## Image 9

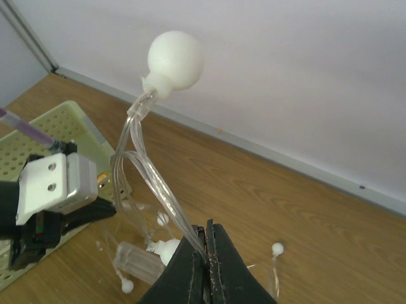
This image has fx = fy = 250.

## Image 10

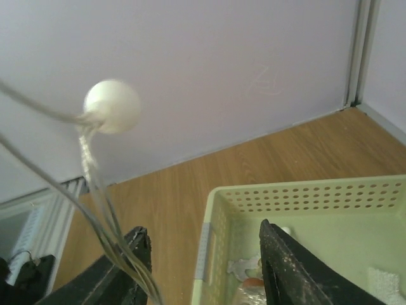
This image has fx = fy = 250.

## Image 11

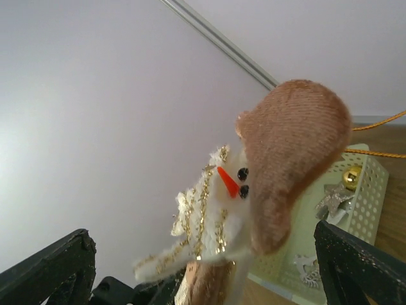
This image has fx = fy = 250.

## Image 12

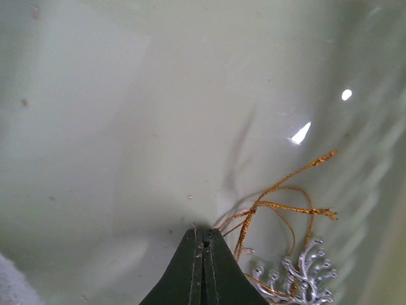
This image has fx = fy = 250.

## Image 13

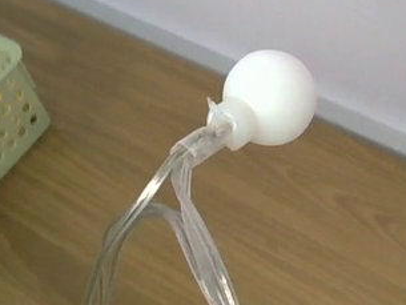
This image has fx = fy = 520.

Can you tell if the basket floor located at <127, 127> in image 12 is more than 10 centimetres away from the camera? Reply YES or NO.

NO

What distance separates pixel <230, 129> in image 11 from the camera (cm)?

76.1 centimetres

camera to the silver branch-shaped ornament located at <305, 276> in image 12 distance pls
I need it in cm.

10.4 centimetres

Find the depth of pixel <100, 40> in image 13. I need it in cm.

56.3 centimetres

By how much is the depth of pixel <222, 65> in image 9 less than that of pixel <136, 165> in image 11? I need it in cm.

33.7 centimetres

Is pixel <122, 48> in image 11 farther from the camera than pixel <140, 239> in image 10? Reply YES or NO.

YES

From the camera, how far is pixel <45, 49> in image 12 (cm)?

7.2 centimetres

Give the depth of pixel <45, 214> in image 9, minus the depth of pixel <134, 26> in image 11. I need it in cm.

-42.0 centimetres

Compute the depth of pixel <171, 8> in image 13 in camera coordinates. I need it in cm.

54.9 centimetres

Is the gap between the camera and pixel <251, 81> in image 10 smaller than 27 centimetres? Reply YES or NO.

NO

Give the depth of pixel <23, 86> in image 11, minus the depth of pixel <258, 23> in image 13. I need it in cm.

11.9 centimetres

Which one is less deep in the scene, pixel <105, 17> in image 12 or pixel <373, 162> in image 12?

pixel <105, 17> in image 12

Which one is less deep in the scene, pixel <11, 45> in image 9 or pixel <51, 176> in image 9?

pixel <51, 176> in image 9

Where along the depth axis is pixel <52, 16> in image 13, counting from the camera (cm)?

59.7 centimetres

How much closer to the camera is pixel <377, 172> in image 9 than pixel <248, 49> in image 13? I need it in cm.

14.9 centimetres

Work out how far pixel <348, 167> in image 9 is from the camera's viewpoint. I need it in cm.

39.3 centimetres

